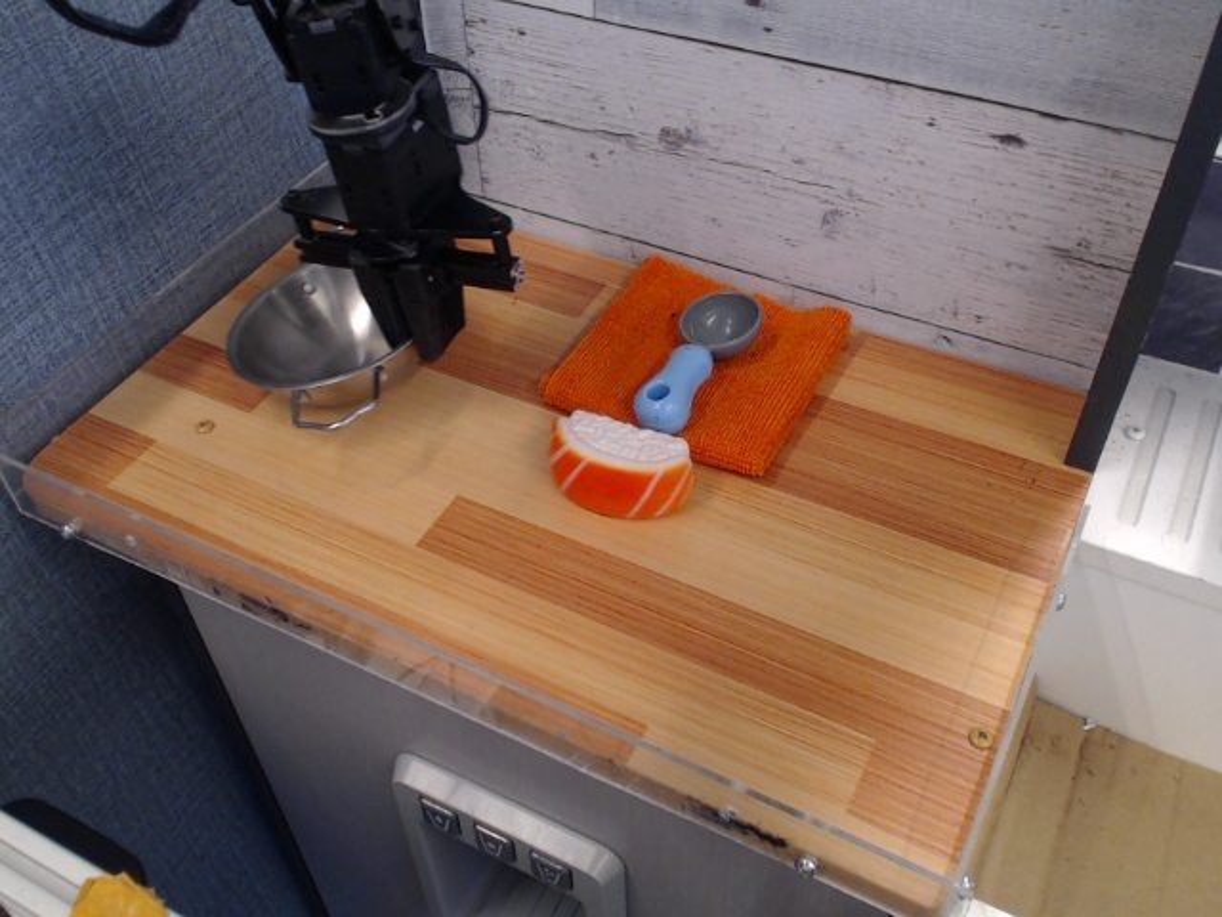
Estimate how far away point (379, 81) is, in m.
0.403
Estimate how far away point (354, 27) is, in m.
0.389
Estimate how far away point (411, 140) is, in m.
0.430
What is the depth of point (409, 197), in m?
0.435
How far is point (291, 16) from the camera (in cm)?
41.2
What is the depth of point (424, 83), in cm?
43.4
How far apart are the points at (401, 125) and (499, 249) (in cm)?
5.7
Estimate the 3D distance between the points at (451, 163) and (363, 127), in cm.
5.4
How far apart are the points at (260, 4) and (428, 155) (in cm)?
8.2
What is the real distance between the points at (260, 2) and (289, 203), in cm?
9.8
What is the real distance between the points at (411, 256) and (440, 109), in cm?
5.8
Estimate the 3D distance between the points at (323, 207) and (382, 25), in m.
0.084
